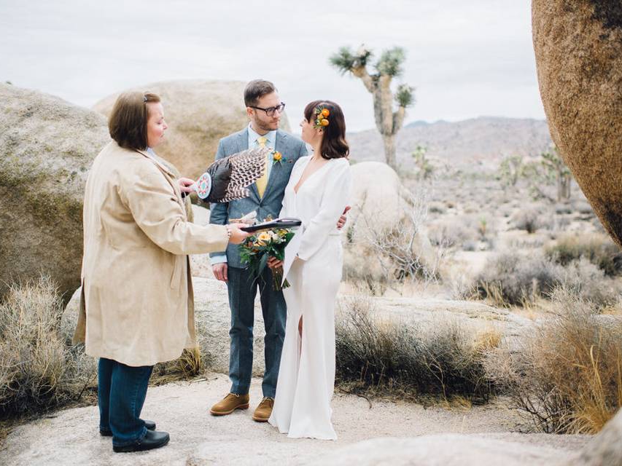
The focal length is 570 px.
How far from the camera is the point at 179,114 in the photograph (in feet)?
38.4

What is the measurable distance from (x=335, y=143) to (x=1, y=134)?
4.10 meters

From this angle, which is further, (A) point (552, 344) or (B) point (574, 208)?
(B) point (574, 208)

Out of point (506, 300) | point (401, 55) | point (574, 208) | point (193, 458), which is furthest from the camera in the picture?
point (574, 208)

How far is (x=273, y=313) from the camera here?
4.49 m

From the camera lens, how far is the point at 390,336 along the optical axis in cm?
549

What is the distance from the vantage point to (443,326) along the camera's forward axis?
5418 millimetres

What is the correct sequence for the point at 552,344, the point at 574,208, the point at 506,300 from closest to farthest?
the point at 552,344
the point at 506,300
the point at 574,208

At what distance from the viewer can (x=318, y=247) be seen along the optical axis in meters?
4.02

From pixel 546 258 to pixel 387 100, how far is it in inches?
426

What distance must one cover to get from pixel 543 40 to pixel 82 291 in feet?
11.6

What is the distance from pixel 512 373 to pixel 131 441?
2.88 m

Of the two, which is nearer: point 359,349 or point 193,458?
point 193,458

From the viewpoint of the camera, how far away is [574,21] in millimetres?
3706

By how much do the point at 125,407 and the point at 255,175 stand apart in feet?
5.59

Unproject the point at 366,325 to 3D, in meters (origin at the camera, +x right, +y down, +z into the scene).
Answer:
(0.54, 0.89, 5.59)

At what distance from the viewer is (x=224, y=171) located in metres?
3.84

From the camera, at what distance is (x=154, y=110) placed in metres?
3.52

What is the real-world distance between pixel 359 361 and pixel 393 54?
16.5m

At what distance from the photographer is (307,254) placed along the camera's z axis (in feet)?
13.2

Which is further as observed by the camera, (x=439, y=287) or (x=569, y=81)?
(x=439, y=287)

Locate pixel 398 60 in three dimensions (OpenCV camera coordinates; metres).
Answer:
(3.05, -6.01, 20.10)

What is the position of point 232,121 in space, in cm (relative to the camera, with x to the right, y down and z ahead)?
(-159, -226, 1159)
